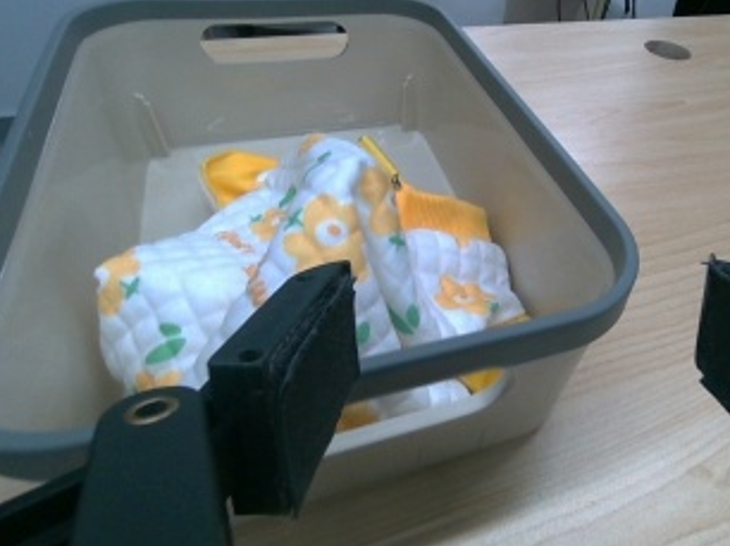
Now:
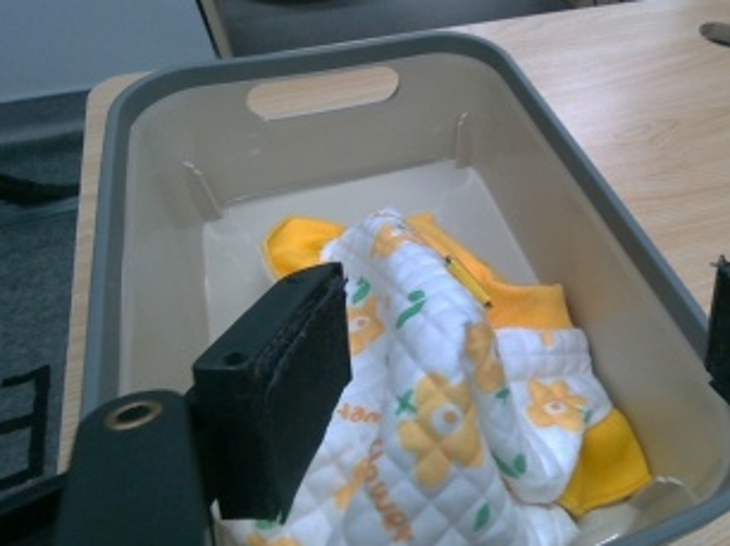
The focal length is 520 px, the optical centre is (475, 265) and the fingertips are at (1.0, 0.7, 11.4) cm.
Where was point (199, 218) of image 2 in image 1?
[146, 153]
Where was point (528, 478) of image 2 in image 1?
[421, 333]
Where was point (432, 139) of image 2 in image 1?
[379, 99]
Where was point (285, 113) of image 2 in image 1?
[237, 59]
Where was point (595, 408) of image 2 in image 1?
[504, 306]
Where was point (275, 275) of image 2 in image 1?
[214, 196]
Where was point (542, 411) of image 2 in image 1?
[450, 300]
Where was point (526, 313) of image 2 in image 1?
[444, 221]
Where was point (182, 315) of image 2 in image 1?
[113, 233]
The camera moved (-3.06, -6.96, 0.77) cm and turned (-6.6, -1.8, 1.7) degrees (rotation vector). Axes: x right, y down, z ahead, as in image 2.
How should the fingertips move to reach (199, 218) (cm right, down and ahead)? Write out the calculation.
Match in image 1: (146, 153)
Lens distortion: small
Without the rotation = (146, 153) rotated by (6.6, 1.8, -1.7) degrees = (155, 101)
Parallax in y = 101 − 218 = -117 px
Pixels from centre = 101 − 265 = -164 px
Depth = (focal length × move down − pixels from centre × move ahead) ÷ parallax = (520 × (-6.96) − (-164) × 0.77) ÷ (-117) = (-3619.2 − (-126.28)) ÷ (-117) = -3492.92 ÷ (-117) = 29.9 cm
Right of the camera ≈ -16.1 cm
Down from the camera ≈ -2.7 cm
Offset = (right, down, depth) − fingertips = (-16.1, -2.7, 29.9) − (1.0, 0.7, 11.4) = (-17.1, -3.4, 18.5) cm
Would closing now pinch that exact spot? no
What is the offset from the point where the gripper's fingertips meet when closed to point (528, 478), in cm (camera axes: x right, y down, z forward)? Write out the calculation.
Match in image 1: (421, 333)
Lens distortion: small
Without the rotation = (421, 333) rotated by (6.6, 1.8, -1.7) degrees = (439, 274)
Parallax in y = 274 − 478 = -204 px
Pixels from centre = 274 − 265 = 9 px
Depth = (focal length × move down − pixels from centre × move ahead) ÷ parallax = (520 × (-6.96) − 9 × 0.77) ÷ (-204) = (-3619.2 − 6.93) ÷ (-204) = -3626.13 ÷ (-204) = 17.8 cm
Right of the camera = (x − centre x) × depth ÷ focal length = (528 − 475) × 17.8 ÷ 520 = 1.8 cm
Down from the camera = (y − centre y) × depth ÷ focal length = (478 − 265) × 17.8 ÷ 520 = 7.3 cm
Offset = (right, down, depth) − fingertips = (1.8, 7.3, 17.8) − (1.0, 0.7, 11.4) = (0.8, 6.6, 6.4) cm
Would closing now pinch that exact spot? no
